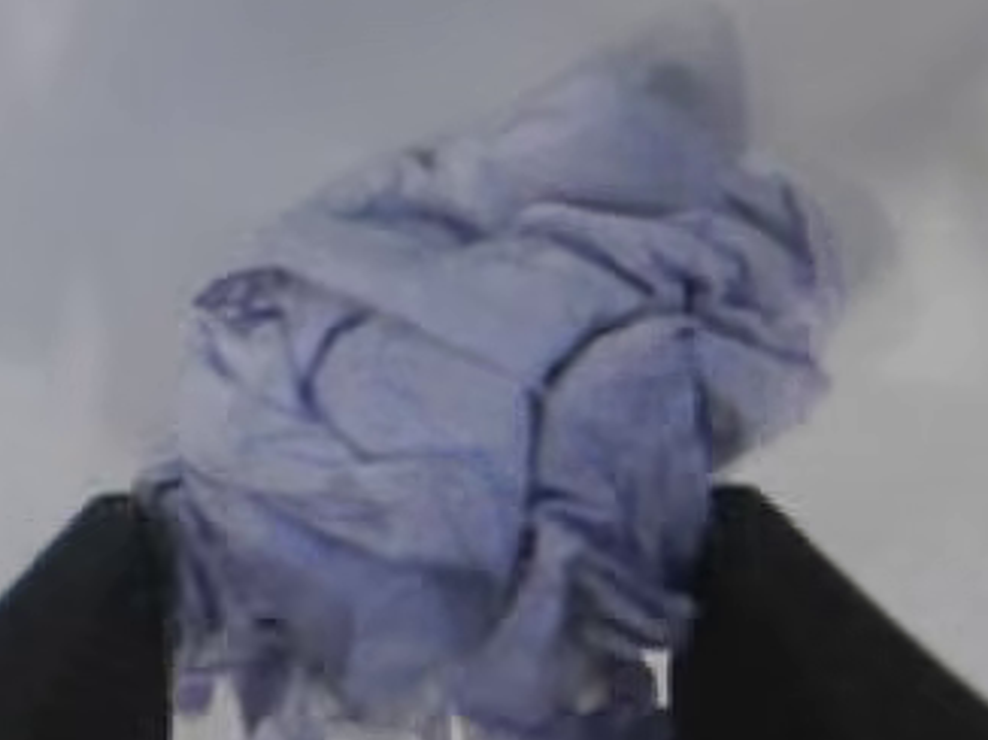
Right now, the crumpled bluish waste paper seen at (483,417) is 19 mm from the gripper tips.
